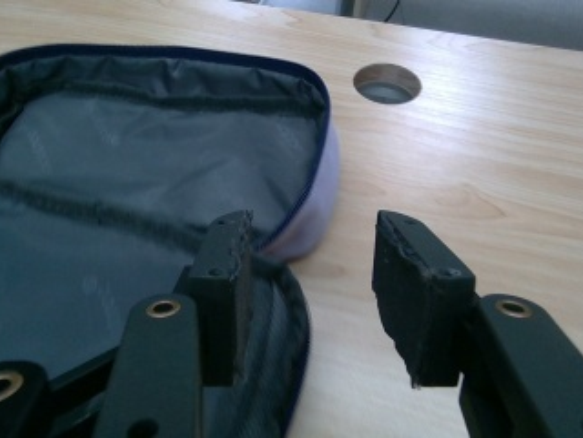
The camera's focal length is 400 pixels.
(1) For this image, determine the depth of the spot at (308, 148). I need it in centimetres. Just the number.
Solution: 24.9
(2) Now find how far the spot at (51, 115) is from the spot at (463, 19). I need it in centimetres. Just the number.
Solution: 161.1
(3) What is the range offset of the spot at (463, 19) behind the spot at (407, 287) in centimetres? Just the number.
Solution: 140.5
